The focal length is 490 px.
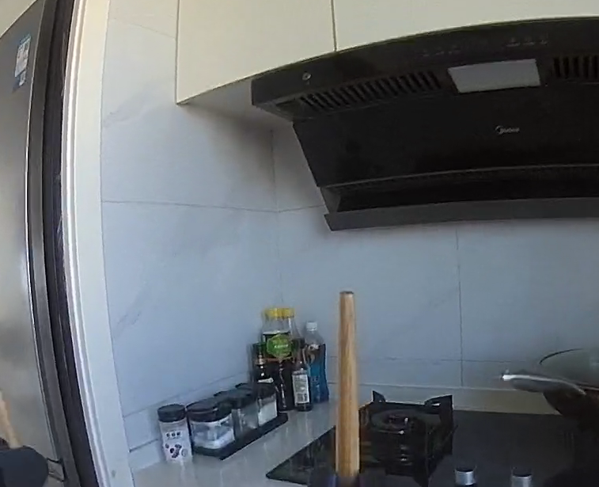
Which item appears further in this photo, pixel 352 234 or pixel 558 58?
pixel 352 234

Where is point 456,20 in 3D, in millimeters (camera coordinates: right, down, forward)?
(239, -377, 709)

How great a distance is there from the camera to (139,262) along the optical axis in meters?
0.893

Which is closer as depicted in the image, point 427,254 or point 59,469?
point 59,469

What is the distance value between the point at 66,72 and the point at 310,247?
2.448ft

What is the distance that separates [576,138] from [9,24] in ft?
4.389

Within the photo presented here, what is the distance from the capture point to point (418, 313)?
112.1 centimetres

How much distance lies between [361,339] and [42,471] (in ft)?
3.558

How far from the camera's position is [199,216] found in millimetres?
1056

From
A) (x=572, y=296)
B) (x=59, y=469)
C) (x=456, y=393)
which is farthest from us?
(x=456, y=393)

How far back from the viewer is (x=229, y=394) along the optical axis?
968mm

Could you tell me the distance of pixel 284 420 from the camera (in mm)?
1039

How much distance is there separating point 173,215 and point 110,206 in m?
0.165

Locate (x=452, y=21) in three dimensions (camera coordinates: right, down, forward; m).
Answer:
(0.234, -0.375, 0.712)

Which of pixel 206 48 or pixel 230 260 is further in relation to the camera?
pixel 230 260

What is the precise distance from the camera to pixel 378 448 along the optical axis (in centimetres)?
79.4

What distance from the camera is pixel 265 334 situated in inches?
45.95

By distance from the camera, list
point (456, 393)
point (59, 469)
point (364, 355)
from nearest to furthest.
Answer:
point (59, 469)
point (456, 393)
point (364, 355)

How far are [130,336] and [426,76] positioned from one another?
70.6 cm

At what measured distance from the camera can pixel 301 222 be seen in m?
1.288

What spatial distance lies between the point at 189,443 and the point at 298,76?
70.9 cm

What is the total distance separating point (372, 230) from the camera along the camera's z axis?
1187mm

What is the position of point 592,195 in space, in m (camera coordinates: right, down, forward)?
(0.569, -0.123, 0.838)
